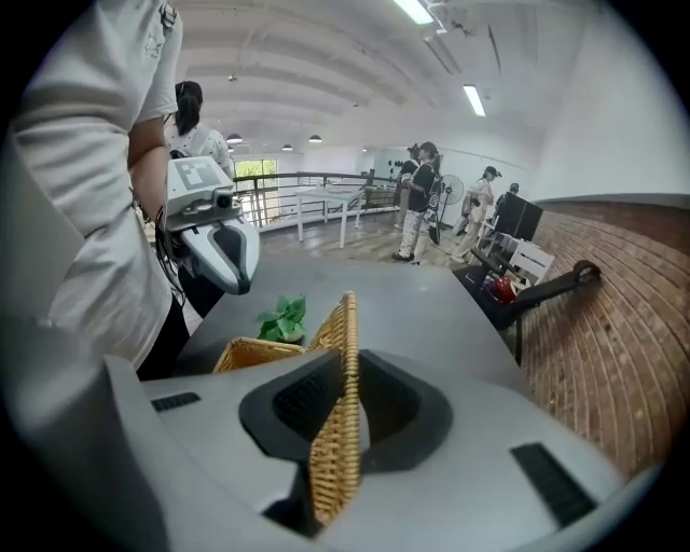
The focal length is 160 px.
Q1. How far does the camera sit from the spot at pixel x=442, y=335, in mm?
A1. approx. 368 mm

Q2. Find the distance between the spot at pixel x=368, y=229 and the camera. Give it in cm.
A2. approx. 340.0 cm

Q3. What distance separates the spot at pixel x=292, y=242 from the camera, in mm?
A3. approx. 2606 mm

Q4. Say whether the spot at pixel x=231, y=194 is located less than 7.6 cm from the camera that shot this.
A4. no

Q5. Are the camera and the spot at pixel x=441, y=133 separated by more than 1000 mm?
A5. yes

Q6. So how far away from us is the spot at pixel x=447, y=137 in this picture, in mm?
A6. approx. 3234 mm

